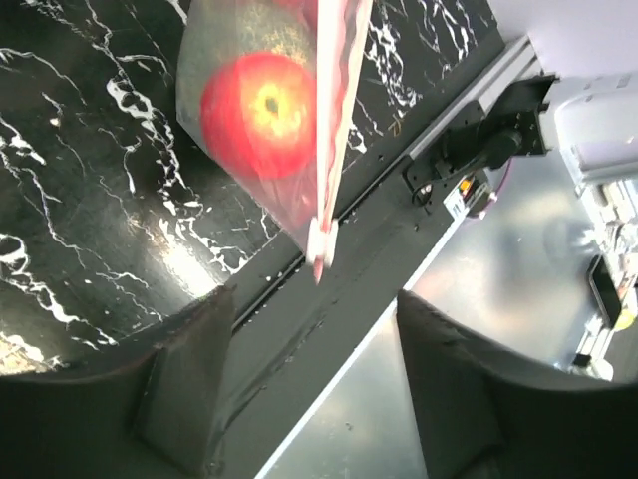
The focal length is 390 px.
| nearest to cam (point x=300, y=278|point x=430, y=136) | point x=300, y=278 |
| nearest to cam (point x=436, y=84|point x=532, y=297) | point x=436, y=84 |
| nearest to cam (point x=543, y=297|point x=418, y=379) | point x=418, y=379 |
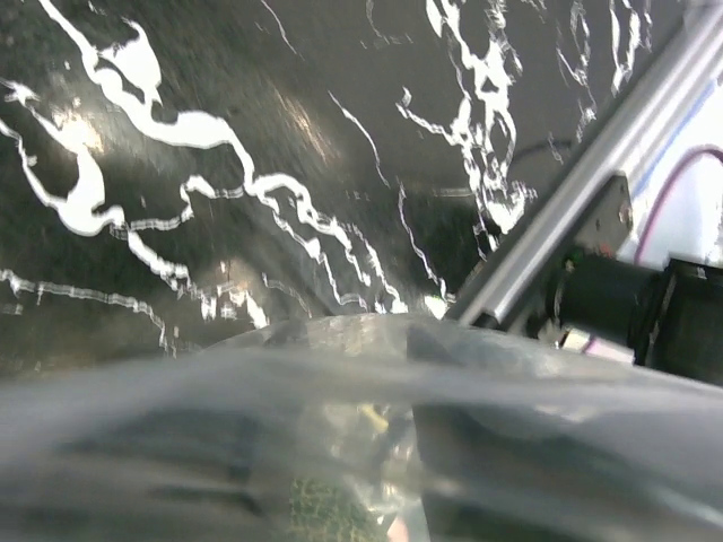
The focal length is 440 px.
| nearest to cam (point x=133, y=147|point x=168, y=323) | point x=133, y=147 |
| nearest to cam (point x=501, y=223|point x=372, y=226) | point x=372, y=226 |
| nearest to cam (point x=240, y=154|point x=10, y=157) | point x=10, y=157 |
